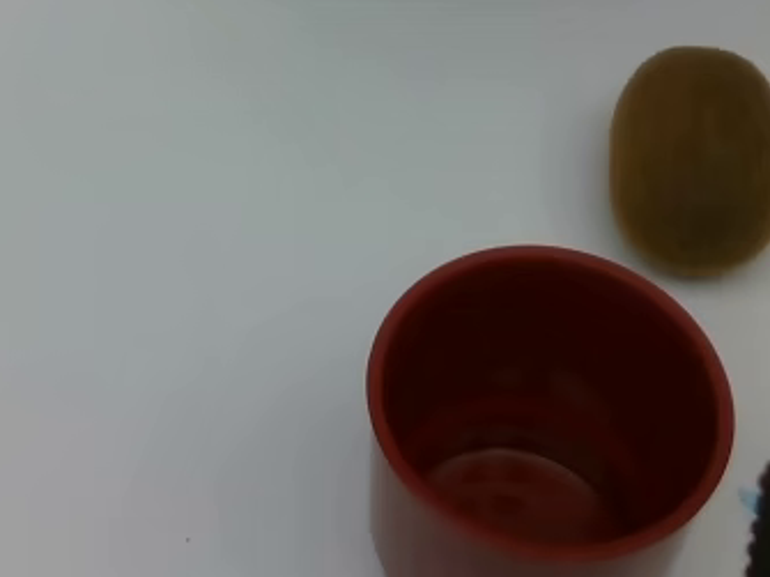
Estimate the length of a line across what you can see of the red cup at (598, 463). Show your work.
True size ≈ 7.8 cm
Edges: (375, 463), (727, 463)
Apparent size = 727 - 375 = 352 px
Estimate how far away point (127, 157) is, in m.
0.497
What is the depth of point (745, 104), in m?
0.451
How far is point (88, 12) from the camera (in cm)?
54.6
